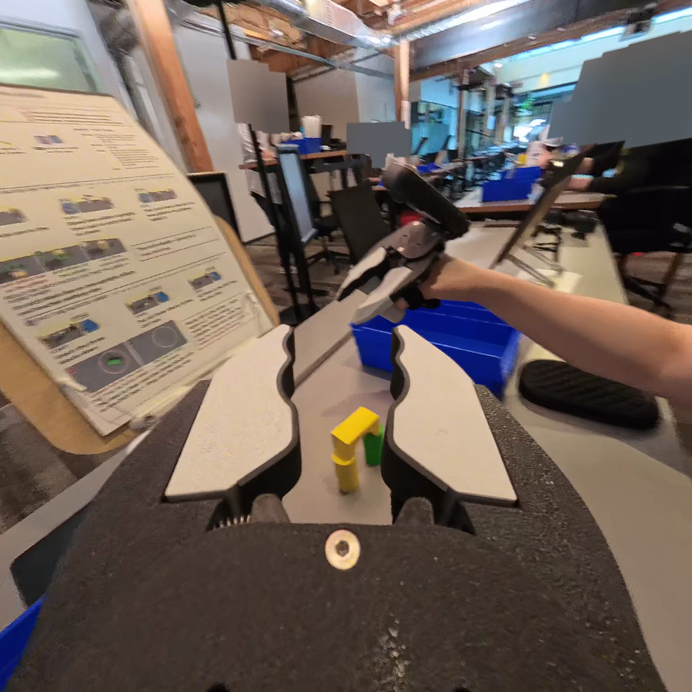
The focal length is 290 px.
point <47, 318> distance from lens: 31.2 centimetres
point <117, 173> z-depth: 39.2 centimetres
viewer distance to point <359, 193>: 156.5 centimetres
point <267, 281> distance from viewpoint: 347.6 centimetres
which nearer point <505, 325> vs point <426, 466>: Point <426, 466>
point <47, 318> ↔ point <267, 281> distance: 330.8 centimetres
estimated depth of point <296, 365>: 66.8 centimetres
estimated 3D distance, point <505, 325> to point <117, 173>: 70.7 centimetres
